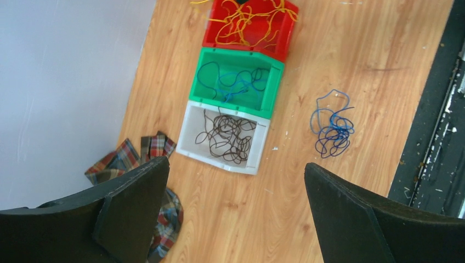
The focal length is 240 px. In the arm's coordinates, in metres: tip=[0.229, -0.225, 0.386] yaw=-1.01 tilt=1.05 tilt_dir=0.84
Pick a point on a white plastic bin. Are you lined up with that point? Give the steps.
White plastic bin: at (196, 150)
Where the gripper would land if lowered straight down: (316, 162)
Error right in the image ≈ -0.253 m
Error up in the image ≈ 0.023 m
Image right, in the arm's axes = (cos(yaw), sin(yaw)) = (cos(-1.01), sin(-1.01)) = (0.532, -0.847)
Image up, in the arm's axes = (-sin(yaw), cos(yaw)) = (0.847, 0.532)
Move = error right × image right + error up × image up = -0.253 × (0.532, -0.847) + 0.023 × (0.847, 0.532) = (-0.115, 0.227) m
Goal = tip + move = (0.229, -0.225) + (-0.115, 0.227) = (0.114, 0.002) m
Distance to move = √((-0.115)² + 0.227²) = 0.254 m
Lined up (within 0.02 m)? 0.254 ≥ 0.02, so no
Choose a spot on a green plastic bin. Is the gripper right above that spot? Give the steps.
Green plastic bin: at (238, 76)
Where the gripper would land if lowered straight down: (316, 162)
Error right in the image ≈ -0.173 m
Error up in the image ≈ 0.201 m
Image right, in the arm's axes = (cos(yaw), sin(yaw)) = (cos(-1.01), sin(-1.01)) = (0.532, -0.847)
Image up, in the arm's axes = (-sin(yaw), cos(yaw)) = (0.847, 0.532)
Move = error right × image right + error up × image up = -0.173 × (0.532, -0.847) + 0.201 × (0.847, 0.532) = (0.078, 0.253) m
Goal = tip + move = (0.229, -0.225) + (0.078, 0.253) = (0.307, 0.028) m
Distance to move = √(0.078² + 0.253²) = 0.265 m
Lined up (within 0.02 m)? 0.265 ≥ 0.02, so no
